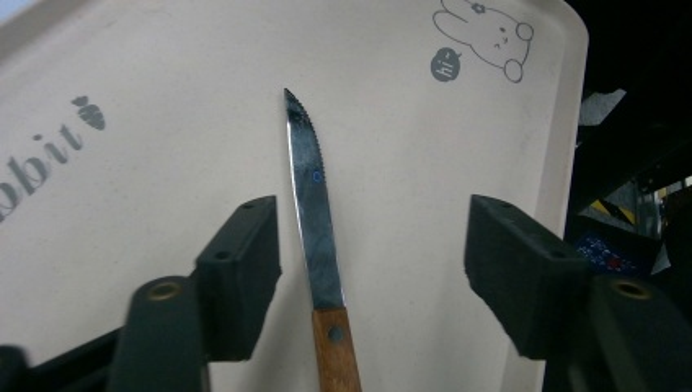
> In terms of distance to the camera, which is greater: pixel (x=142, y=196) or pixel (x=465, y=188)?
pixel (x=465, y=188)
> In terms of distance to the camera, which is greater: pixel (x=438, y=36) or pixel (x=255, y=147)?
pixel (x=438, y=36)
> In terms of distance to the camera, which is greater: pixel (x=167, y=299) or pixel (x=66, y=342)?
pixel (x=66, y=342)
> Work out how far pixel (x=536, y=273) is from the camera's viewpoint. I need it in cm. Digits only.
7.3
